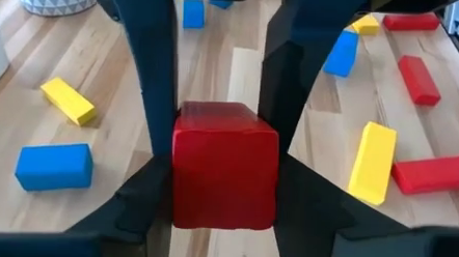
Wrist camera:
If x runs from the photo's left edge rightward, is the small blue block at (55, 166)'s x minus the red block at (225, 149)'s x positive?

No.

If we keep only the pixel columns to the left of the small blue block at (55, 166)'s center, is the red block at (225, 149)'s center kept?

No.

